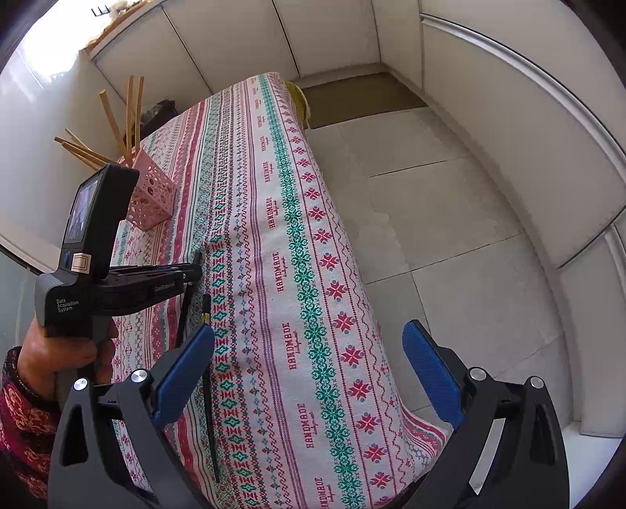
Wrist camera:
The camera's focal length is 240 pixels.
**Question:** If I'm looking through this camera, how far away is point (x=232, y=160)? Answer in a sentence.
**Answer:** In camera coordinates, point (x=232, y=160) has a depth of 33.1 cm.

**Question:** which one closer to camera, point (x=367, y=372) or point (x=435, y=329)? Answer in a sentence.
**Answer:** Of the two, point (x=367, y=372) and point (x=435, y=329), the one nearest the camera is point (x=367, y=372).

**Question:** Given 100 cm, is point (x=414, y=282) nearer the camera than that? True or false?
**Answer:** True.

